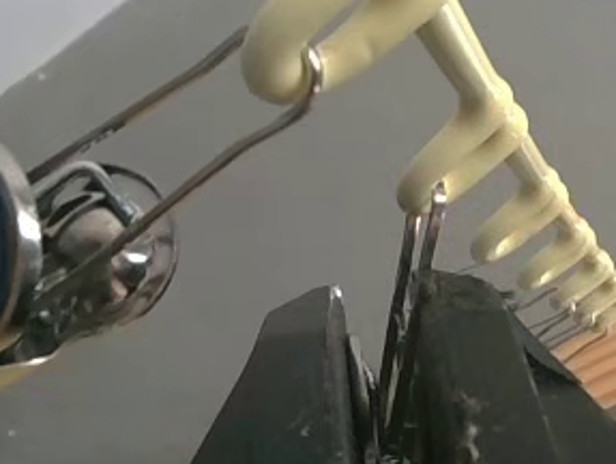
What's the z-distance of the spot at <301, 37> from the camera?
It's 9 cm away.
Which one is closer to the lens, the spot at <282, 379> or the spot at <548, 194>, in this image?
The nearer one is the spot at <282, 379>.
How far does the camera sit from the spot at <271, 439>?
That's 7 cm.
